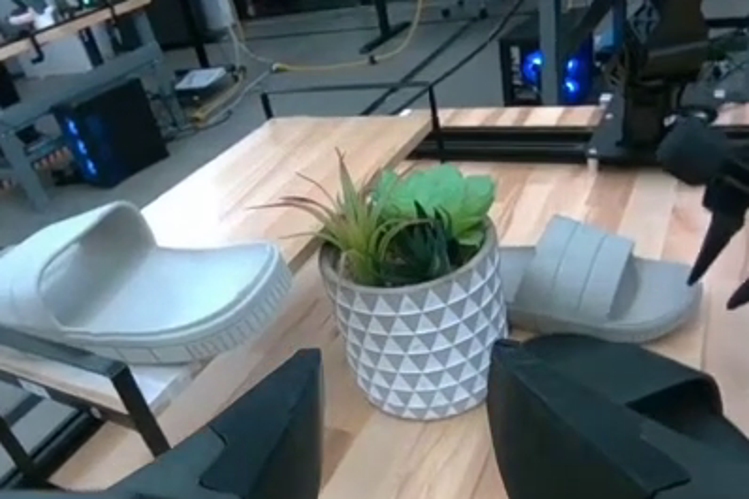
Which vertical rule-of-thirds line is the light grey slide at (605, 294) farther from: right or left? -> left
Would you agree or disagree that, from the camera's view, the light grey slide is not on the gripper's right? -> disagree
